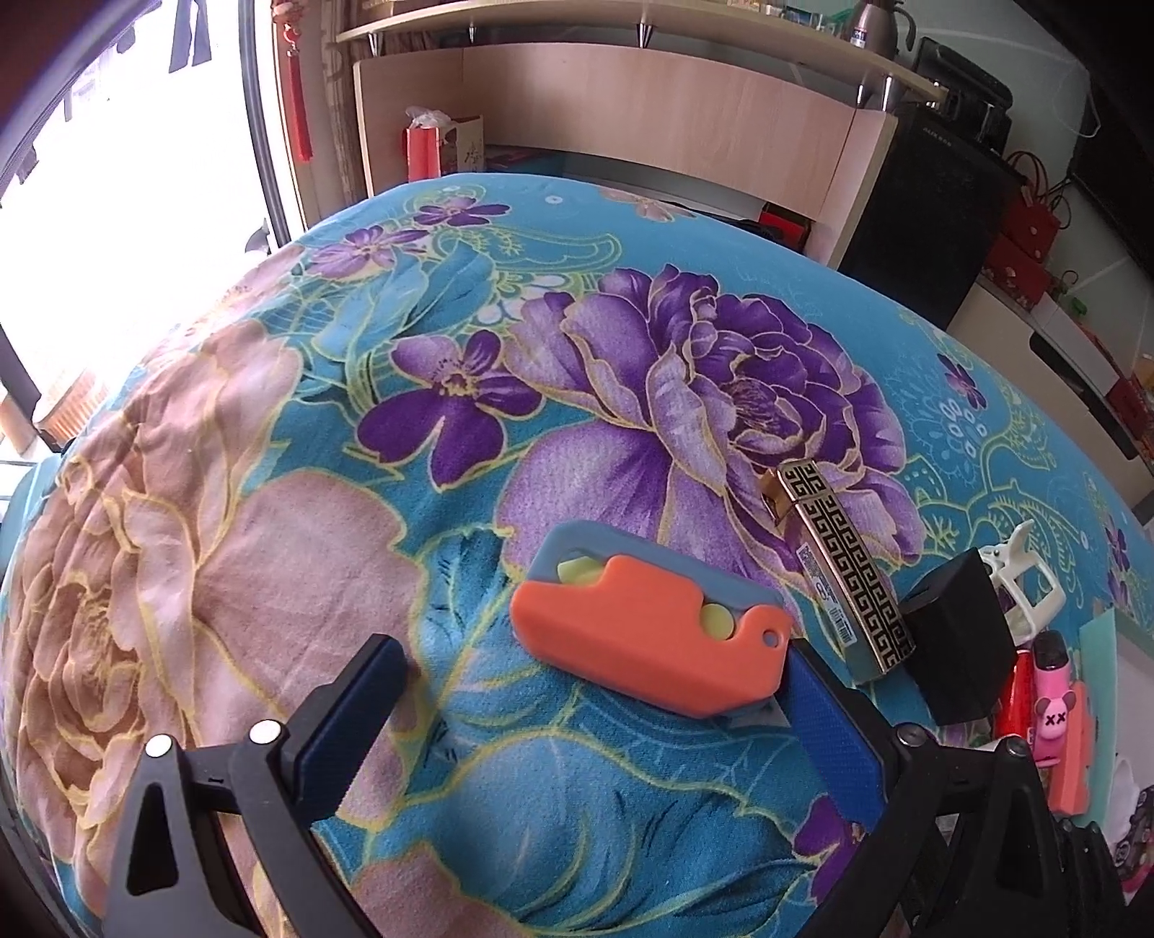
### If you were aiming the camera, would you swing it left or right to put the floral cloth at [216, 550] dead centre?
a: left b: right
a: left

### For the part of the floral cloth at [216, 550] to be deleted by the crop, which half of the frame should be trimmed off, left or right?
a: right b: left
b: left

